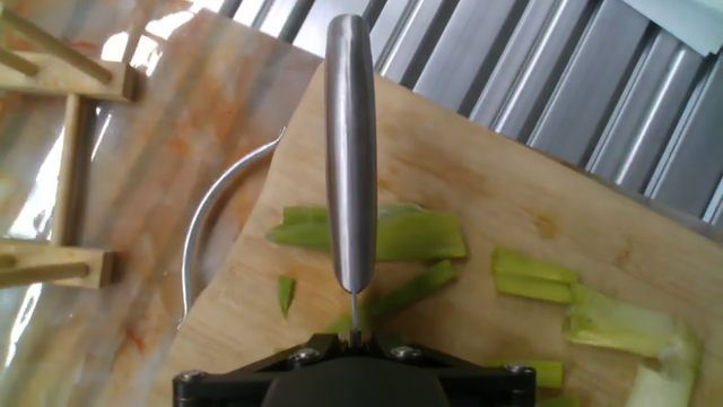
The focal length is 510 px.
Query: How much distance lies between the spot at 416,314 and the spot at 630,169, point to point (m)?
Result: About 0.160 m apart.
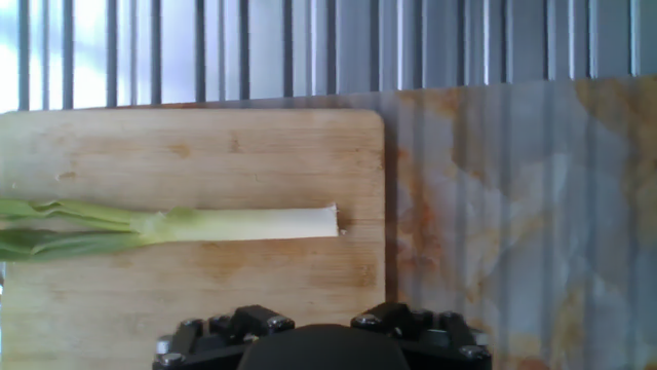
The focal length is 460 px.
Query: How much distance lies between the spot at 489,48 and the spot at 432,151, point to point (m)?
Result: About 0.108 m apart.
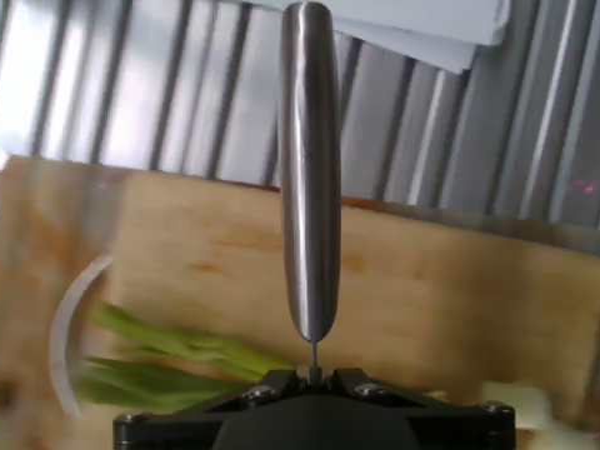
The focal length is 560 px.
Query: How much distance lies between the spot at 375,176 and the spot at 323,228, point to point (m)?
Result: About 0.237 m apart.
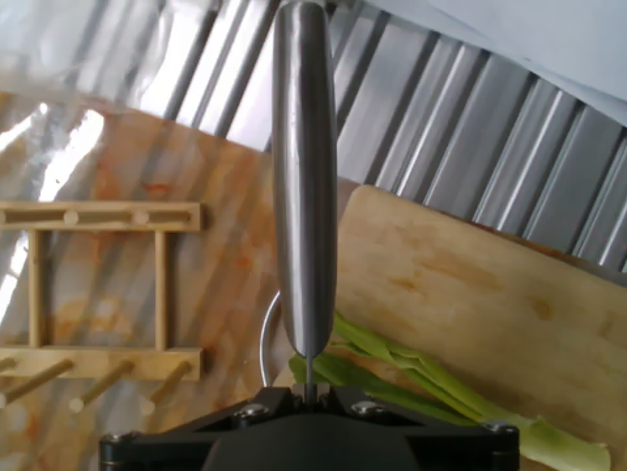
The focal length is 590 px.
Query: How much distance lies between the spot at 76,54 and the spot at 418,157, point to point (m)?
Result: About 0.269 m apart.
